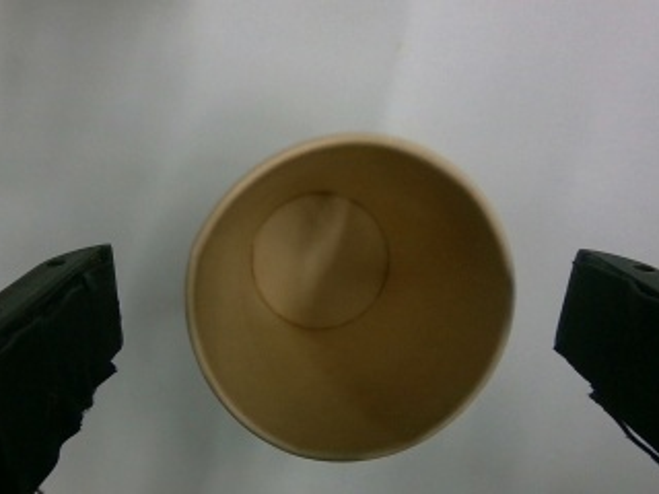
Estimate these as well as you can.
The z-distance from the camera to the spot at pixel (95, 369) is 7.8 centimeters.
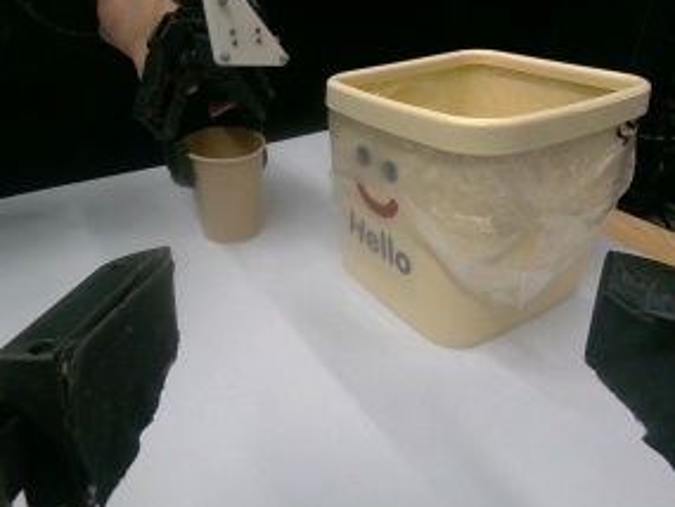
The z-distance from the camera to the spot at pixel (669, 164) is 189.9 centimeters.
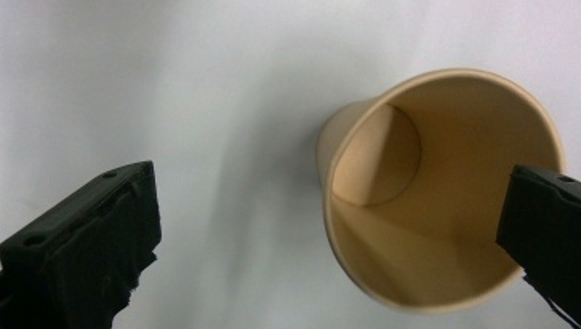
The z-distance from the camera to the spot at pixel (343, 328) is 19.9 centimeters.
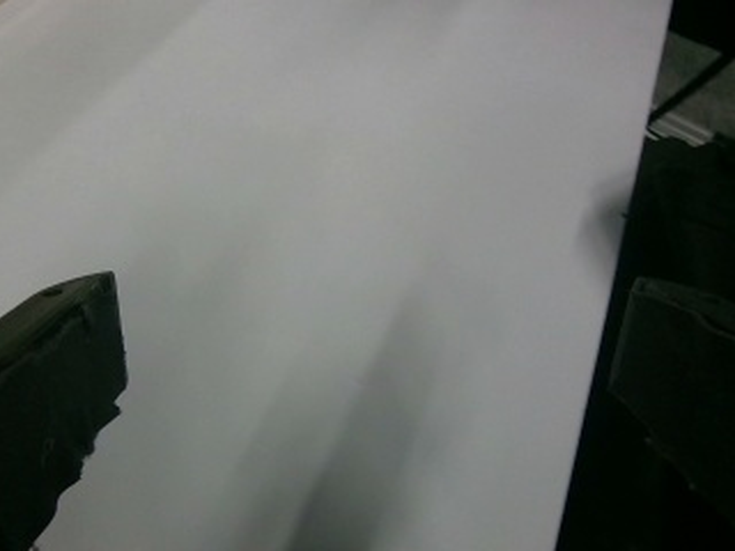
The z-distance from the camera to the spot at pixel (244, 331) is 16.3 centimeters.
